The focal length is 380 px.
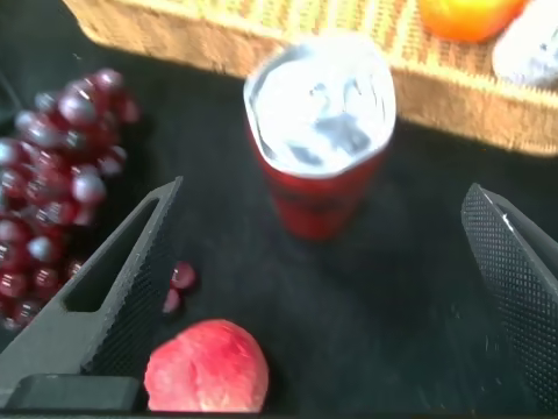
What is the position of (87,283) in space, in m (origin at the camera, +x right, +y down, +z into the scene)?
(-0.042, 0.016, 0.084)

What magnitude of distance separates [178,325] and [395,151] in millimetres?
197

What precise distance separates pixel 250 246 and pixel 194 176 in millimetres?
67

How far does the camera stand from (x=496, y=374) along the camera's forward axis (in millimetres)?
236

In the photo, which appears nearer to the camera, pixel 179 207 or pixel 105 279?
pixel 105 279

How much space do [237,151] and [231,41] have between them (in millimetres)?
75

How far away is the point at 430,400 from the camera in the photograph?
237 mm

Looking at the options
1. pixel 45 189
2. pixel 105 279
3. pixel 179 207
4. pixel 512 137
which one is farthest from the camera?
pixel 512 137

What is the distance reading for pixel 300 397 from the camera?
9.69 inches

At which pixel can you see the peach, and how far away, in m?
[207,371], 0.199 m

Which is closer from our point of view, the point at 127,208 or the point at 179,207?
the point at 179,207

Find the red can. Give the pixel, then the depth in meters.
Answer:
[320, 128], 0.131 meters

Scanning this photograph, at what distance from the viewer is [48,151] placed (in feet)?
0.78

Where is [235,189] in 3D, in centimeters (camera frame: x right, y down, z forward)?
(-3.1, -1.5, 27.8)

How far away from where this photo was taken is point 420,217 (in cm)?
26.1

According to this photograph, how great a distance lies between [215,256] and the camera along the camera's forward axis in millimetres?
270

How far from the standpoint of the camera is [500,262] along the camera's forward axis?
0.325ft

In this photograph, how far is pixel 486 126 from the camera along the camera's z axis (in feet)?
0.82

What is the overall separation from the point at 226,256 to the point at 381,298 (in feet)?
0.37
